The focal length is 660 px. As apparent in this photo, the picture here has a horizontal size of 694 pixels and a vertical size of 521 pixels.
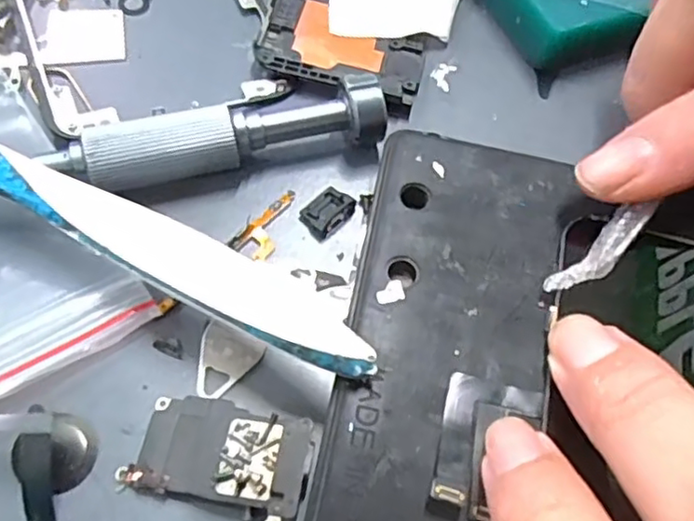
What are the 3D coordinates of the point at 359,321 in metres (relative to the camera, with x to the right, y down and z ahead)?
(0.003, 0.013, 0.137)

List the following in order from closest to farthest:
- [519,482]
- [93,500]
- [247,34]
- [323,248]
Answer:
[519,482] < [93,500] < [323,248] < [247,34]

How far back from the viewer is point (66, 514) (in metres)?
0.13

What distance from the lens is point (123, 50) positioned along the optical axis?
0.605ft

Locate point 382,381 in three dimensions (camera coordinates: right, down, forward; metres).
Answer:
(0.007, 0.024, 0.131)

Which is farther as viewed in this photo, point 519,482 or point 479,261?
point 479,261

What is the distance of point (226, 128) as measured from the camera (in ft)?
0.52

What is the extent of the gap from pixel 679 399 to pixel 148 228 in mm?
103

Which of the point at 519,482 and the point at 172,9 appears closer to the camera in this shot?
the point at 519,482

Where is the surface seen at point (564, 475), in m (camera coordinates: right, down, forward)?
(0.035, 0.035, 0.106)

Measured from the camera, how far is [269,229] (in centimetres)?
16.2

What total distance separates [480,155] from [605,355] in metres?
0.06

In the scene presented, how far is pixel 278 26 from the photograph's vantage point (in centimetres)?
18.9

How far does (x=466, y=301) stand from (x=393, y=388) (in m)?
0.03

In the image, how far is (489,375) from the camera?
0.13 m

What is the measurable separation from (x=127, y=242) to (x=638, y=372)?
0.327ft

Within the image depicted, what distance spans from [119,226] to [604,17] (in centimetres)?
14.3

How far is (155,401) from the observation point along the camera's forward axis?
0.461 feet

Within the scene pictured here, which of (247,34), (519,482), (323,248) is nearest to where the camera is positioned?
(519,482)

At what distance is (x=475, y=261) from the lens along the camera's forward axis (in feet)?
0.48

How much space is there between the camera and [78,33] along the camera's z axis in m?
0.19

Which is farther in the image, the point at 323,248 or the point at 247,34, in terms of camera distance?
the point at 247,34

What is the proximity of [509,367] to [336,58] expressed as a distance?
0.332 feet
